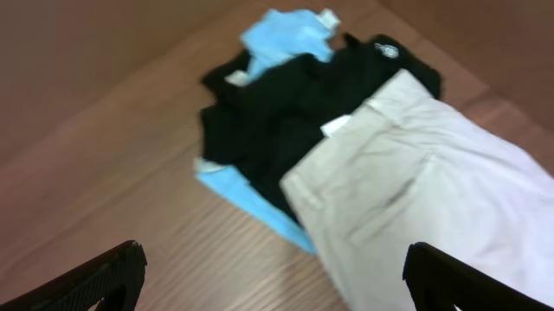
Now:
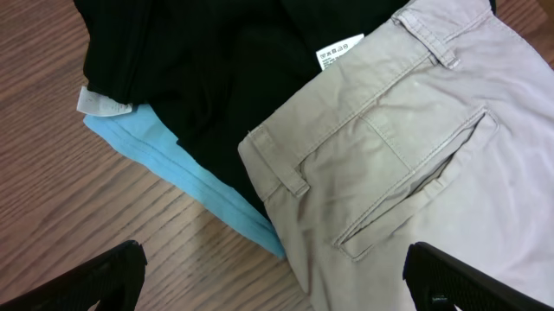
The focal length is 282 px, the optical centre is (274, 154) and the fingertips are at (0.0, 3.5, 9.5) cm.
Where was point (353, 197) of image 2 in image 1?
[351, 208]
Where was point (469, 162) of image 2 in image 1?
[424, 183]
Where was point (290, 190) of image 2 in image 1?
[312, 205]
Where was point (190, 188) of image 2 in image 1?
[255, 212]
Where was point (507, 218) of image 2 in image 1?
[462, 220]
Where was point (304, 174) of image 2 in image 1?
[320, 197]
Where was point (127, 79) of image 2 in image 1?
[223, 151]
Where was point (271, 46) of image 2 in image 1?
[294, 126]
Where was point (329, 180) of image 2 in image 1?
[335, 199]
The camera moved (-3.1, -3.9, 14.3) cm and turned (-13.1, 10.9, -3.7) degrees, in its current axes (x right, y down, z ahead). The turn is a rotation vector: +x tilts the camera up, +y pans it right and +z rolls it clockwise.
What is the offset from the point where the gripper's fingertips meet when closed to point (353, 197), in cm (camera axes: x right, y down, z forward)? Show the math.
Same point in image 1: (351, 208)
Lens distortion: small
With the camera's turn undone = (351, 208) rotated by (13.1, -10.9, 3.7) degrees = (293, 145)
Disparity in x = 293 - 353 = -60 px
Pixels from centre = 293 - 274 = 19 px
Depth = (focal length * move right - pixels from centre * move ahead) / disparity = (282 * (-3.1) - 19 * 14.3) / (-60) = (-874.2 - 271.7) / (-60) = -1145.9 / (-60) = 19.1 cm
Right of the camera = (x - centre x) * depth / focal length = (353 - 274) * 19.1 / 282 = 5.4 cm
Down from the camera = (y - centre y) * depth / focal length = (197 - 154) * 19.1 / 282 = 2.9 cm
Offset = (right, down, depth) - fingertips = (5.4, 2.9, 19.1) - (0.0, 3.5, 9.5) = (5.4, -0.6, 9.6) cm
Between the fingers? no
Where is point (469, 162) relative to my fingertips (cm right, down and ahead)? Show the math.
Same point in image 1: (424, 183)
Lens distortion: small
With the camera's turn undone = (424, 183) rotated by (13.1, -10.9, 3.7) degrees = (361, 126)
Disparity in x = 361 - 469 = -108 px
Pixels from centre = 361 - 274 = 87 px
Depth = (focal length * move right - pixels from centre * move ahead) / disparity = (282 * (-3.1) - 87 * 14.3) / (-108) = (-874.2 - 1244.1) / (-108) = -2118.3 / (-108) = 19.6 cm
Right of the camera ≈ 13.8 cm
Down from the camera ≈ 0.6 cm
Offset = (right, down, depth) - fingertips = (13.8, 0.6, 19.6) - (0.0, 3.5, 9.5) = (13.8, -2.9, 10.1) cm
Between the fingers? no
